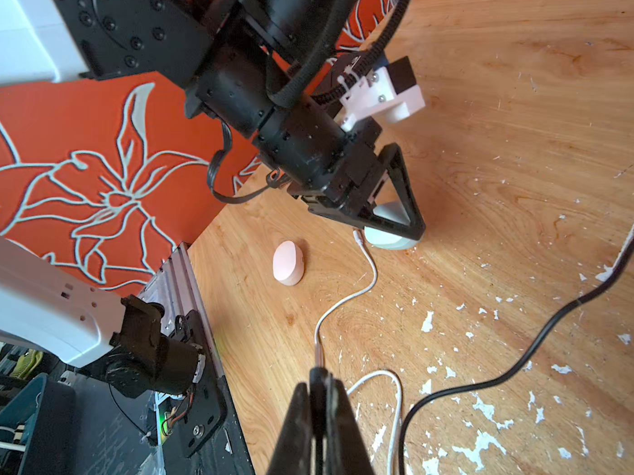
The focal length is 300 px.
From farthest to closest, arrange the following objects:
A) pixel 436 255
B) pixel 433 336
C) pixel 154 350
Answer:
pixel 154 350 > pixel 436 255 > pixel 433 336

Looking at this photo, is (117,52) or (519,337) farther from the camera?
(519,337)

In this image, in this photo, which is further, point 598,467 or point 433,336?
point 433,336

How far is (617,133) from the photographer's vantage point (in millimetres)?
274

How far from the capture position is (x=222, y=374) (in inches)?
16.71

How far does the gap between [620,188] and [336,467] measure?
1.069ft

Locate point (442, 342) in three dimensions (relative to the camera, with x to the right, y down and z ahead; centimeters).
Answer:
(11.4, 8.9, 27.9)

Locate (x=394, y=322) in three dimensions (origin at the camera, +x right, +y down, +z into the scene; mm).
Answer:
(80, 81, 314)

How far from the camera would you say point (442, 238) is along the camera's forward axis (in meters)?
0.327

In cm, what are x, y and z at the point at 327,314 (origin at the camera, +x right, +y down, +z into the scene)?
(1.2, 8.5, 36.6)

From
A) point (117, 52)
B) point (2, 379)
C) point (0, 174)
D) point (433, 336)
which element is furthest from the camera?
point (2, 379)

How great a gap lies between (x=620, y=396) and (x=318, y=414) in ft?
0.774

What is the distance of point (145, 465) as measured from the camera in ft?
1.388

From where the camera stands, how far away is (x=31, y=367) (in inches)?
28.23

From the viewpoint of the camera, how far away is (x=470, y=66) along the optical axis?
42.7 cm

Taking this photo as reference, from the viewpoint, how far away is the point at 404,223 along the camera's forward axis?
0.262m

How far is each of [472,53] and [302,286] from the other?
404 mm

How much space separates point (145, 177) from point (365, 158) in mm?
537

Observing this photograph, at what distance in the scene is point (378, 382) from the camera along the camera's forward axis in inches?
11.65

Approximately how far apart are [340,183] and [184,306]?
453 millimetres

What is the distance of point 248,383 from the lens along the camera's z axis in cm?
38.8

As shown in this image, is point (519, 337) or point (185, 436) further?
point (185, 436)

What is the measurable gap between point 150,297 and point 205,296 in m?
0.197
